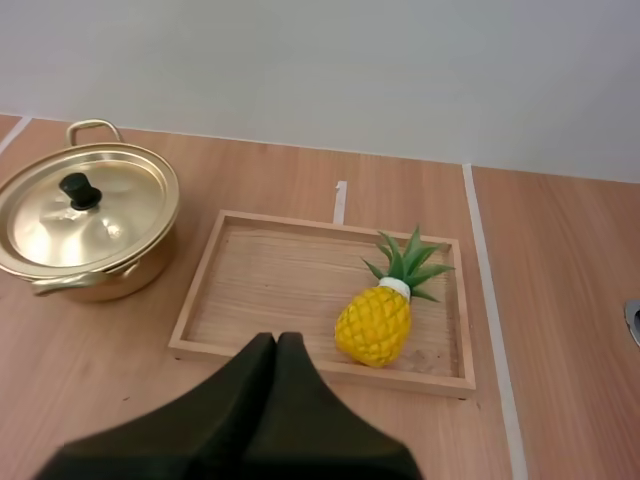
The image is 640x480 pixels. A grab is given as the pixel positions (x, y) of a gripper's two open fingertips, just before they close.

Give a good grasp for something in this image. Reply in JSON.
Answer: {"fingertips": [[354, 268], [420, 309]]}

